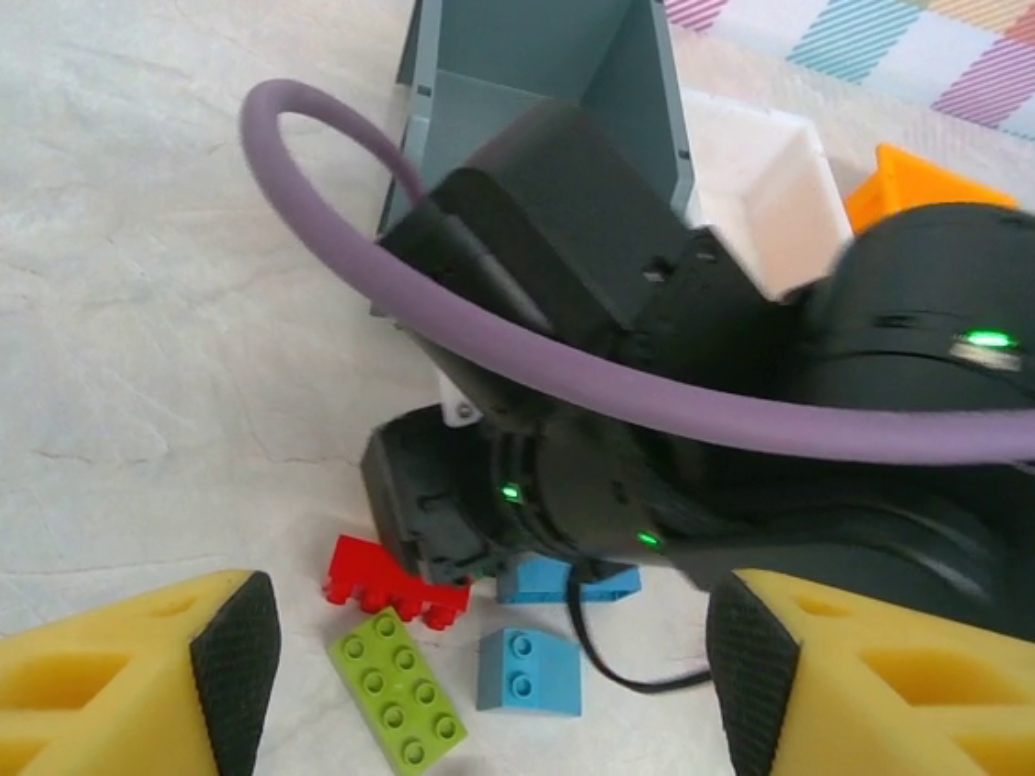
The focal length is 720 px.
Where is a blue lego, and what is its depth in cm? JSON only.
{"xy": [528, 670], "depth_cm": 30.7}
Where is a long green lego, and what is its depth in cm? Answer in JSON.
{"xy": [407, 707], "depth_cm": 30.3}
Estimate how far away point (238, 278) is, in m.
0.403
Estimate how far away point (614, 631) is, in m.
0.365
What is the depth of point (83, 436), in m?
0.338
